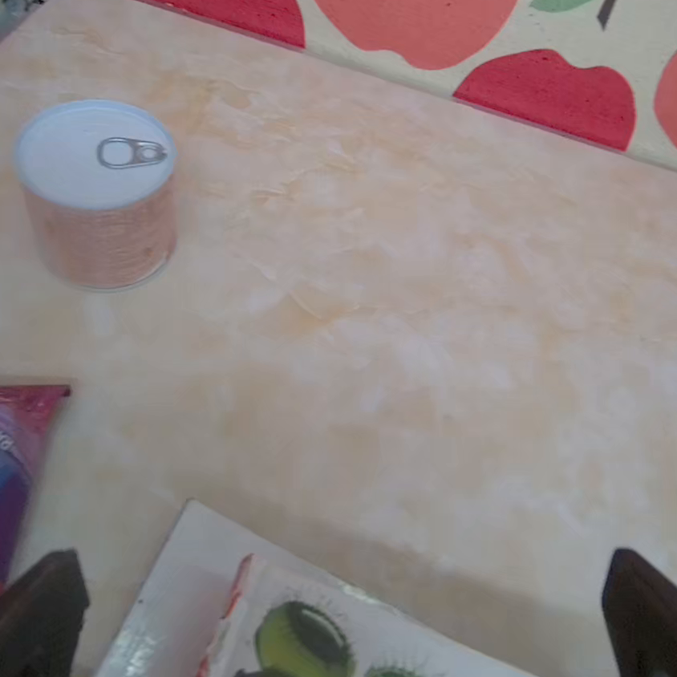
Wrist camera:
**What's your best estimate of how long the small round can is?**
0.095m

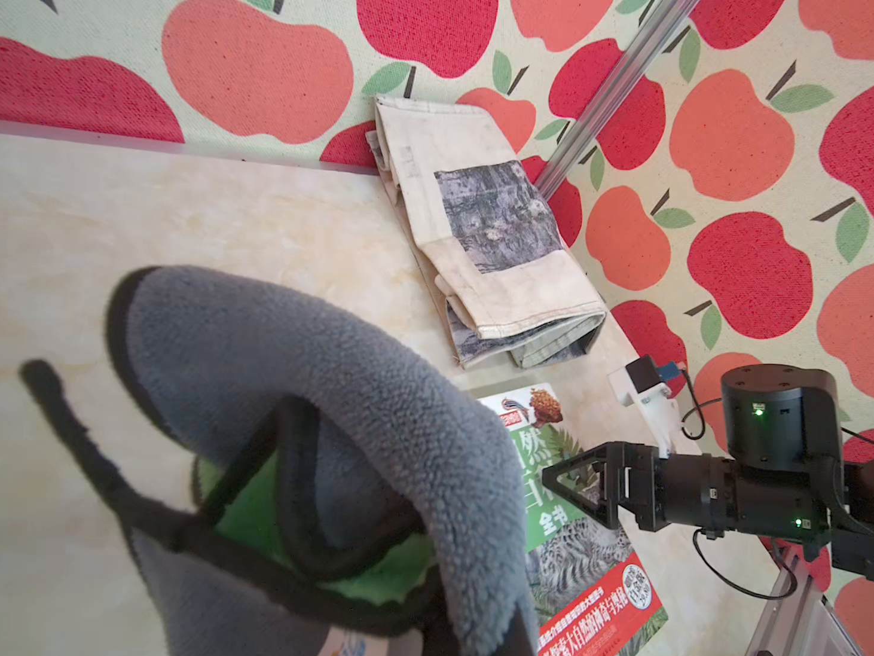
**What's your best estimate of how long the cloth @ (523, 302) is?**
0.363m

